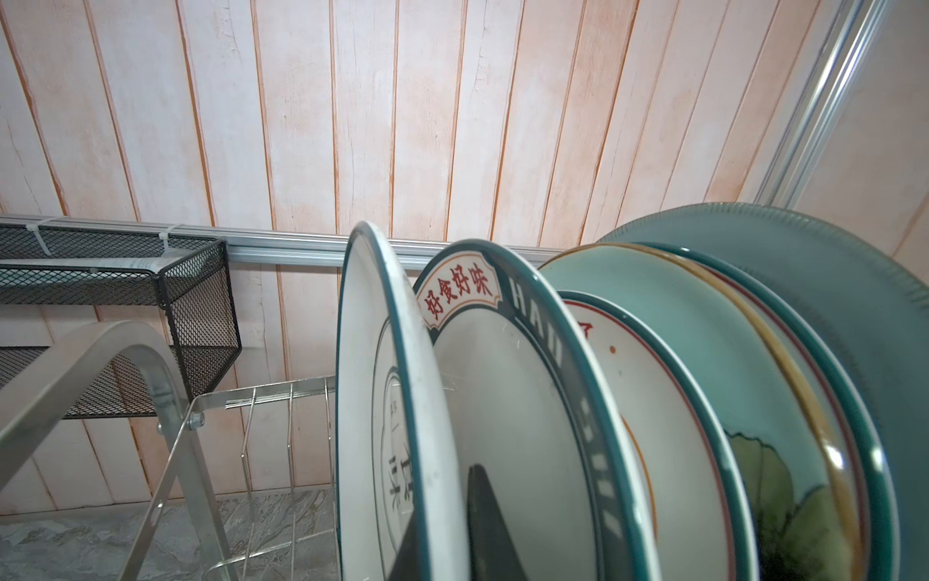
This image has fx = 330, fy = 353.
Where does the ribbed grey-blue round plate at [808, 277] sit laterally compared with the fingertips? right 153 mm
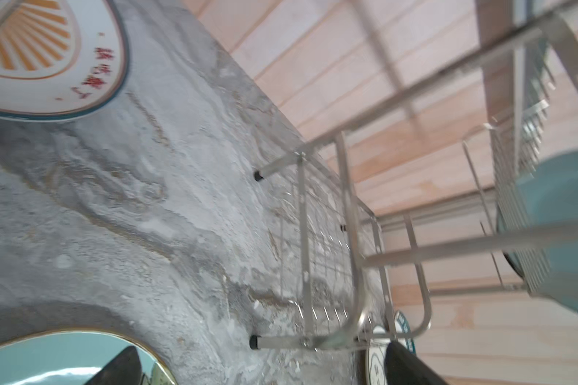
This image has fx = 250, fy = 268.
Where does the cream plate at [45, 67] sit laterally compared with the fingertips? left 181 mm
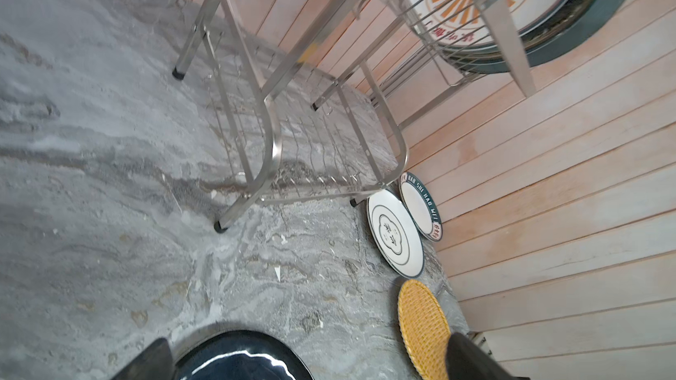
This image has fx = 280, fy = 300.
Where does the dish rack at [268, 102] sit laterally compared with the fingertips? left 36 mm
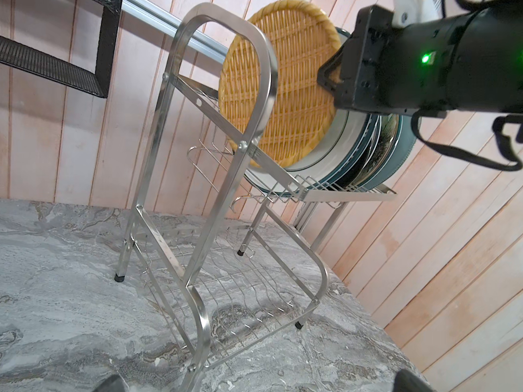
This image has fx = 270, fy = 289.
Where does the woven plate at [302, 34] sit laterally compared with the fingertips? right 55 mm
